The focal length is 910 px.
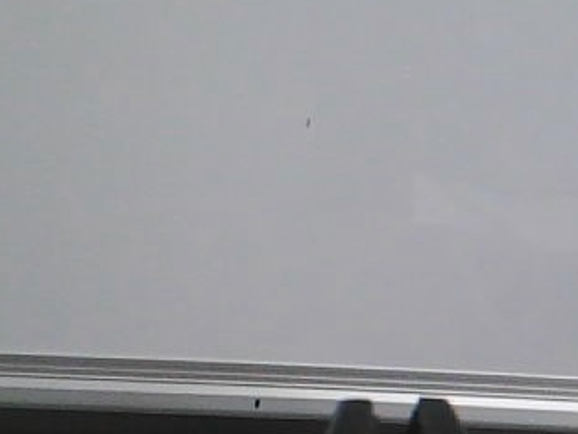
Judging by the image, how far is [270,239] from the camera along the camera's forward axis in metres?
0.29

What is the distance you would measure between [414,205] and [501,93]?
0.04 meters

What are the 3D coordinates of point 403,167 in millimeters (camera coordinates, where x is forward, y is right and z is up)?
(273, 35, 15)

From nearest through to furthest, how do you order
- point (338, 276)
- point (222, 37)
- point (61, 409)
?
1. point (222, 37)
2. point (338, 276)
3. point (61, 409)

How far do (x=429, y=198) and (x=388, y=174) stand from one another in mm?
15

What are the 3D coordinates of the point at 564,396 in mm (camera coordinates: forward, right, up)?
(303, 93, -61)

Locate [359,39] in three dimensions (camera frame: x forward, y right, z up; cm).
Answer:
(25.7, 2.0, 5.0)

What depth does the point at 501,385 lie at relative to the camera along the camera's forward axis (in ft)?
0.99

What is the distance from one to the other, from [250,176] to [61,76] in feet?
0.20

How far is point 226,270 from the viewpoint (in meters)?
0.30

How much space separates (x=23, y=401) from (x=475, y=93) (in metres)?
0.19

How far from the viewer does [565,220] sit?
0.28 m

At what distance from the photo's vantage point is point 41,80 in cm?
27.3

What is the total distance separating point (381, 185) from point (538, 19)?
0.222ft

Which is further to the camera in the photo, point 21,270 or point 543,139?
point 21,270

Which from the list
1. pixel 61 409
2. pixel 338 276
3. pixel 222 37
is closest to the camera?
pixel 222 37

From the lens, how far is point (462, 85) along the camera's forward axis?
260 millimetres

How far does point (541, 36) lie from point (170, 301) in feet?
0.47

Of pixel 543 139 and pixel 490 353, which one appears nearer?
pixel 543 139

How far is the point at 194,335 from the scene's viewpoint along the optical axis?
1.013ft

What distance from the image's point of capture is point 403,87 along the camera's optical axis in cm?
26.2

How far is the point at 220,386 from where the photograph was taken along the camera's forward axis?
31.7 cm
